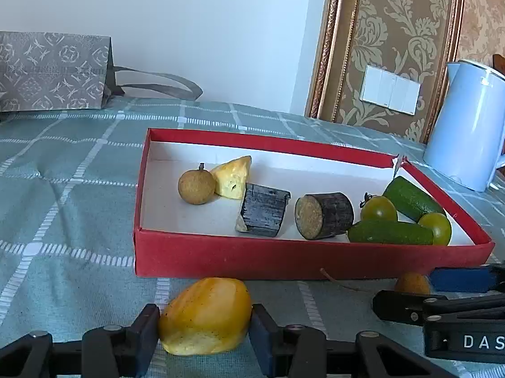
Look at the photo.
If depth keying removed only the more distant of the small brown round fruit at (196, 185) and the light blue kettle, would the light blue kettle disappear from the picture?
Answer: Yes
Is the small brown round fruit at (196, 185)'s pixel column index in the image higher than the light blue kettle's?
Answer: No
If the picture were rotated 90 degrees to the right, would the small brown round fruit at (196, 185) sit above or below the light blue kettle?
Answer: Above
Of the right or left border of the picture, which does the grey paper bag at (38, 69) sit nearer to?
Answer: Left
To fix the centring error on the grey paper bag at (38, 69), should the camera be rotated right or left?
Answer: Left
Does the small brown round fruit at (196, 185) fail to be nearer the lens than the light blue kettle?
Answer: No
